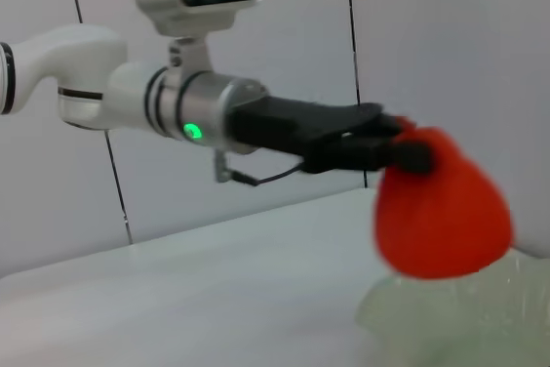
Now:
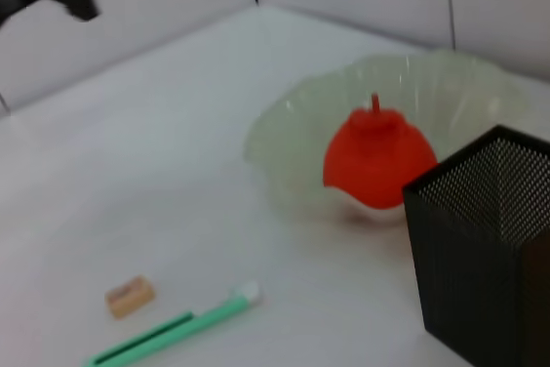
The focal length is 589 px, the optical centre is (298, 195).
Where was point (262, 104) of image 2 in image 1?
[366, 279]
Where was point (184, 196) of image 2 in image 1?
[286, 349]
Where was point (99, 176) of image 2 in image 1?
[207, 314]
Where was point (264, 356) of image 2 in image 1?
out of view
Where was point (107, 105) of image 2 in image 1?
[221, 253]
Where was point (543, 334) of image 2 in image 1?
out of view
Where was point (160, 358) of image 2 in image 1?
out of view
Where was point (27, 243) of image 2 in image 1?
[134, 362]
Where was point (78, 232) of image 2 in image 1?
[182, 362]
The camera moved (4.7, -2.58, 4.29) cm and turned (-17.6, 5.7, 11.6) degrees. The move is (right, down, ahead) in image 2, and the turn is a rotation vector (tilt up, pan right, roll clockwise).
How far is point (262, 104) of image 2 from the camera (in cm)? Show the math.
Match in image 1: (366, 279)
Lens distortion: small
Without the rotation = (366, 279) rotated by (17.6, -5.7, -11.6) degrees = (304, 88)
Disparity in x = 304 − 262 = 42 px
Pixels from centre = 304 − 298 = 6 px
Depth = (focal length × move right − pixels from centre × move ahead) / disparity = (589 × 4.7 − 6 × 4.29) / 42 = (2768.3 − 25.74) / 42 = 2742.56 / 42 = 65.3 cm
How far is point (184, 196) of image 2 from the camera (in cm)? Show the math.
Match in image 1: (286, 349)
Lens distortion: small
Without the rotation = (286, 349) rotated by (17.6, -5.7, -11.6) degrees = (241, 171)
Disparity in x = 241 − 184 = 57 px
Pixels from centre = 241 − 298 = -57 px
Depth = (focal length × move right − pixels from centre × move ahead) / disparity = (589 × 4.7 − (-57) × 4.29) / 57 = (2768.3 − (-244.53)) / 57 = 3012.83 / 57 = 52.9 cm
